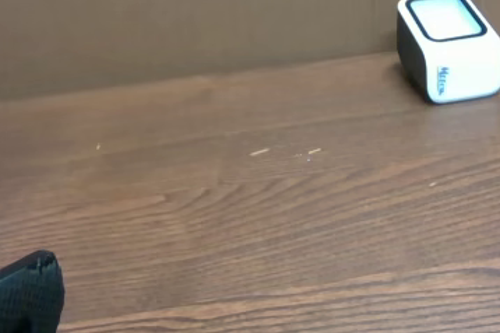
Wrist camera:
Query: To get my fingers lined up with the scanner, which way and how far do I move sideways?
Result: right 16.6 cm
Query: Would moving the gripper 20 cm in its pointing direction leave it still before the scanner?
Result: yes
